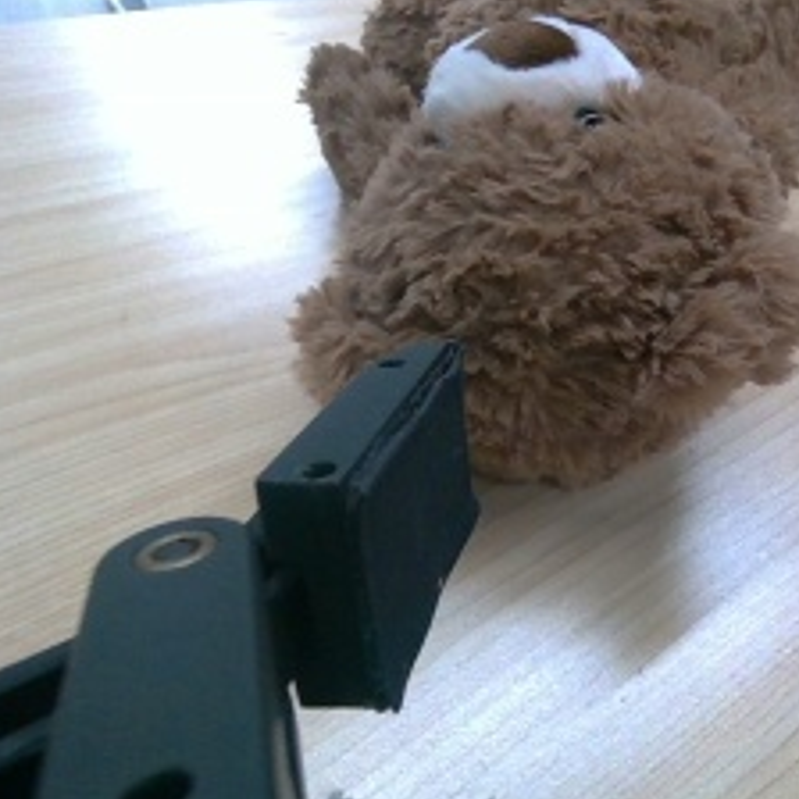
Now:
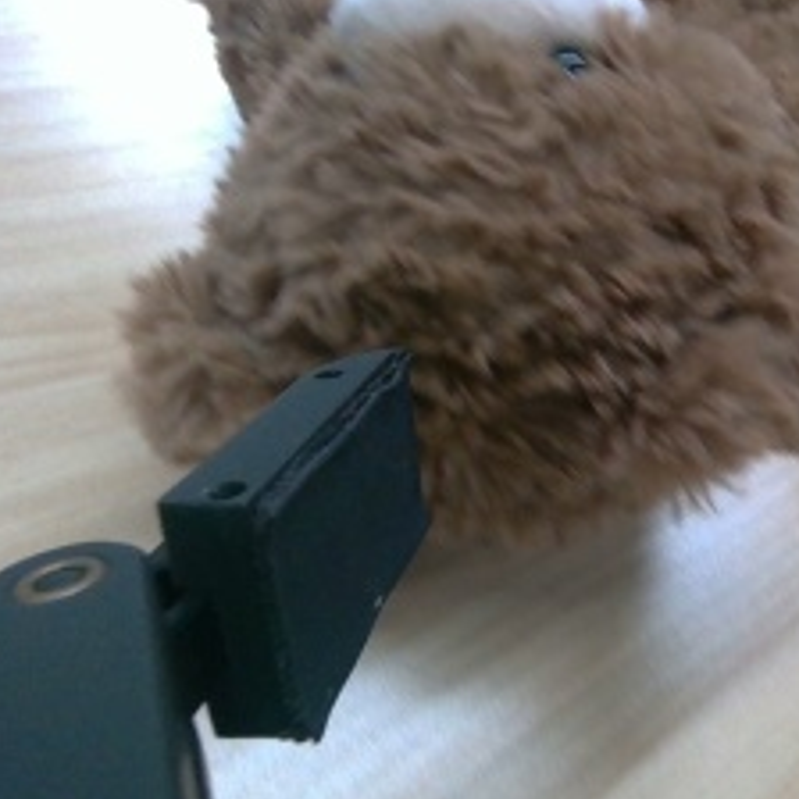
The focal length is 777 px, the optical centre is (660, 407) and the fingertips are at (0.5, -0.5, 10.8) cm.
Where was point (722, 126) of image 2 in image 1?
[698, 152]
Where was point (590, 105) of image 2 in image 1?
[604, 146]
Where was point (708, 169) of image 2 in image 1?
[689, 182]
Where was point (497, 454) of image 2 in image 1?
[558, 396]
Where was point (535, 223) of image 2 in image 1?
[574, 228]
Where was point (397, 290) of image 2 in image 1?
[486, 279]
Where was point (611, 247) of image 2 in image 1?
[625, 241]
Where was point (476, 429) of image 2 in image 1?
[542, 376]
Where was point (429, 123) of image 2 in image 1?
[499, 168]
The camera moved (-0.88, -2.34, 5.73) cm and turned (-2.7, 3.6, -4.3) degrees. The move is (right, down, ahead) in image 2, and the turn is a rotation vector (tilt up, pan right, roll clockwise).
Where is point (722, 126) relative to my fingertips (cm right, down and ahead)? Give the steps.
In image 1: (698, 152)
Lens distortion: small
Without the rotation = (698, 152) rotated by (2.7, -3.6, 4.3) degrees = (670, 113)
Disparity in x = 670 − 722 = -52 px
Pixels from centre = 670 − 660 = 10 px
Depth = (focal length × move right − pixels from centre × move ahead) / disparity = (777 × (-0.88) − 10 × 5.73) / (-52) = (-683.76 − 57.3) / (-52) = -741.06 / (-52) = 14.3 cm
Right of the camera = (x − centre x) × depth / focal length = (722 − 660) × 14.3 / 777 = 1.1 cm
Down from the camera = (y − centre y) × depth / focal length = (126 − 407) × 14.3 / 777 = -5.2 cm
Offset = (right, down, depth) − fingertips = (1.1, -5.2, 14.3) − (0.5, -0.5, 10.8) = (0.6, -4.7, 3.5) cm
Would closing now pinch that exact spot? no
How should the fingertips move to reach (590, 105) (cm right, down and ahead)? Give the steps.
In image 1: (604, 146)
Lens distortion: small
Without the rotation = (604, 146) rotated by (2.7, -3.6, 4.3) degrees = (575, 98)
Disparity in x = 575 − 590 = -15 px
Pixels from centre = 575 − 660 = -85 px
Depth = (focal length × move right − pixels from centre × move ahead) / disparity = (777 × (-0.88) − (-85) × 5.73) / (-15) = (-683.76 − (-487.05)) / (-15) = -196.71 / (-15) = 13.1 cm
Right of the camera = (x − centre x) × depth / focal length = (590 − 660) × 13.1 / 777 = -1.2 cm
Down from the camera = (y − centre y) × depth / focal length = (105 − 407) × 13.1 / 777 = -5.1 cm
Offset = (right, down, depth) − fingertips = (-1.2, -5.1, 13.1) − (0.5, -0.5, 10.8) = (-1.7, -4.6, 2.3) cm
Would closing now pinch that exact spot? no
